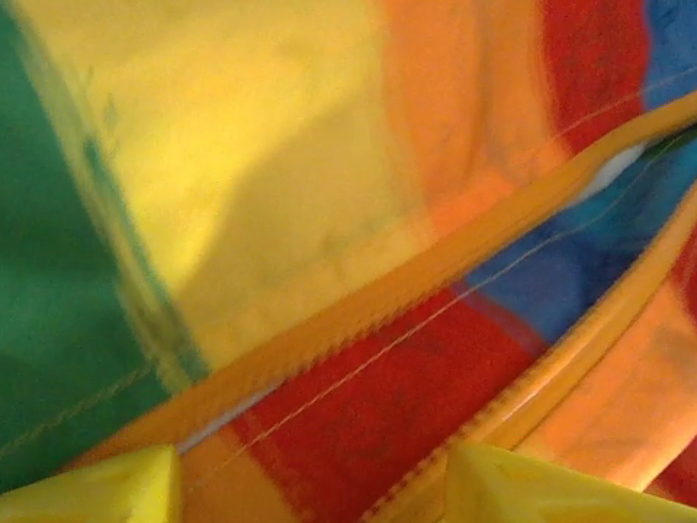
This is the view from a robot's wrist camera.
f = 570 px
The depth of the spot at pixel x=555, y=349 is 115mm.
The distance separating the orange zipper @ x=421, y=285 and the spot at pixel x=527, y=286 is roughly 26mm.
The orange zipper @ x=421, y=285 sits 112mm from the camera.
Of the spot at pixel x=71, y=401 and the spot at pixel x=527, y=286, the camera is farther from the spot at pixel x=527, y=286.
